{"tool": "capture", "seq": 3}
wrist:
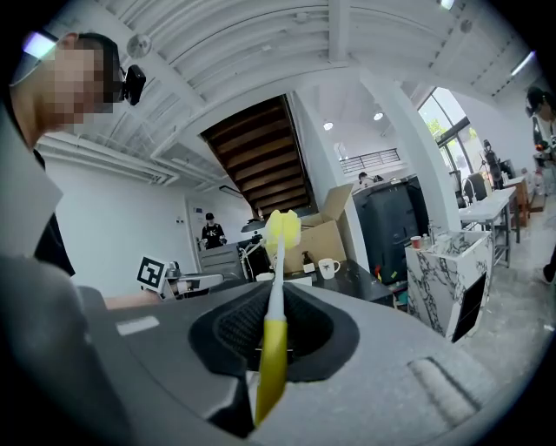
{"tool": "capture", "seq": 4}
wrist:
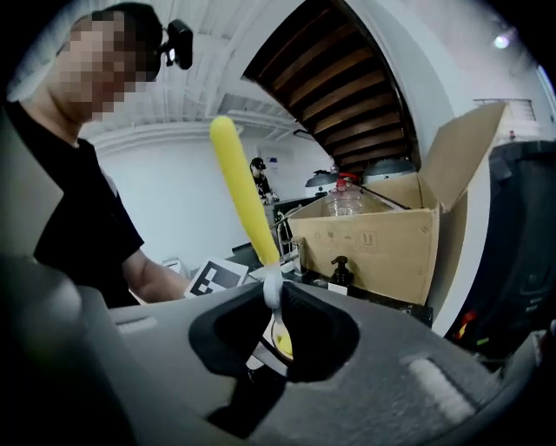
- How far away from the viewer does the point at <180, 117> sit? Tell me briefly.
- Maybe 1.54 m.
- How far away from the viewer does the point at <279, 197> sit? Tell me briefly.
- 2.99 m, roughly.
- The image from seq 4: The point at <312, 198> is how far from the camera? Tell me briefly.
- Close to 1.13 m.
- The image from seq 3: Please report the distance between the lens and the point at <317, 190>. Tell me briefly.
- The camera is 2.26 m from the point at <317, 190>.
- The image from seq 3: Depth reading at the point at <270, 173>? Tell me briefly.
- Depth: 2.31 m.
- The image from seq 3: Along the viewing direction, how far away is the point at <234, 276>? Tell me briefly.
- The camera is 1.10 m from the point at <234, 276>.
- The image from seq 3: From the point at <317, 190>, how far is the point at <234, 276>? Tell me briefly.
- About 1.89 m apart.
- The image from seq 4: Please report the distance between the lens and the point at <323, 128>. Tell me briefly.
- Depth: 1.59 m.
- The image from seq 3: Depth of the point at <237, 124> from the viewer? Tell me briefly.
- 1.51 m or so.
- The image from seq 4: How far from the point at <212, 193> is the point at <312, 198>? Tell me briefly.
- Looks like 1.81 m.
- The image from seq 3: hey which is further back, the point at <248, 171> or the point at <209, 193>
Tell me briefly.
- It would be the point at <209, 193>.
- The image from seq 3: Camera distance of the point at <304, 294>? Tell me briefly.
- It's roughly 0.08 m from the lens.
